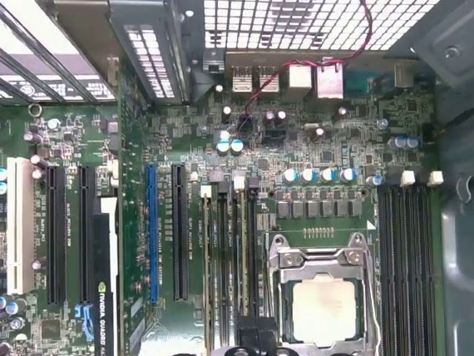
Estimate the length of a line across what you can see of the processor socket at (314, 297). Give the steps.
Physical size ≈ 7.0 cm
Edge pixels: (273, 298), (374, 296)
Apparent size = √((374 - 273)² + (298 - 296)²) = 101 px
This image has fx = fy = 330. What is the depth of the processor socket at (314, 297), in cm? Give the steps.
Distance = focal length × physical size / apparent size = 330 × 7.0 / 101 = 22.9 cm
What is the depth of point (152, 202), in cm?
21.7
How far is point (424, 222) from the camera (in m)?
0.23
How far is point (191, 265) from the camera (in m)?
0.22
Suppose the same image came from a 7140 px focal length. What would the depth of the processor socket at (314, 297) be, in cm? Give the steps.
Distance = focal length × physical size / apparent size = 7140 × 7.0 / 101 = 494.9 cm
